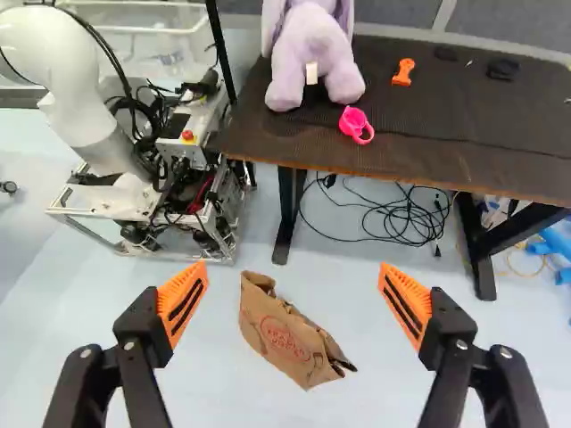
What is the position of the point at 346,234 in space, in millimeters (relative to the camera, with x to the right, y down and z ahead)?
(260, 60, 1039)

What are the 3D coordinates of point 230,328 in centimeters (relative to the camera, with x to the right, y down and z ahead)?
(-24.5, 41.4, 82.9)

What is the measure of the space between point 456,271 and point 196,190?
3.700 feet

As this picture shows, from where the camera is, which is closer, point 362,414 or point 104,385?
point 104,385

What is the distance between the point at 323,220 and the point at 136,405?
102.6cm

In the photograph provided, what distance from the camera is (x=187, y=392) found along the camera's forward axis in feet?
2.382

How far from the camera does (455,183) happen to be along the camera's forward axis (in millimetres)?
372

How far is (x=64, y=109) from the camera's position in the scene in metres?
0.362

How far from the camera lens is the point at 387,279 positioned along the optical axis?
0.165 meters

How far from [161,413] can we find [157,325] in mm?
45

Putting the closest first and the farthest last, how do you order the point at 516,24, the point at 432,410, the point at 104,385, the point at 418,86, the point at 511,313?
the point at 432,410
the point at 104,385
the point at 418,86
the point at 516,24
the point at 511,313

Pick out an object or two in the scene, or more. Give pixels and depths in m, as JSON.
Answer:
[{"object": "slumped bag", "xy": [287, 341], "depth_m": 0.646}]

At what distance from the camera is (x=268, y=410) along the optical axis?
0.702 meters

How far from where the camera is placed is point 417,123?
0.445 meters

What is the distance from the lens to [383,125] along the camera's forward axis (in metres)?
0.440

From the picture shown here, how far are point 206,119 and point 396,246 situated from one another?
93.8cm

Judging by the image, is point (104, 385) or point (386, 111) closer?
point (104, 385)

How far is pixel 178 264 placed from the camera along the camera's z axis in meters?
0.957
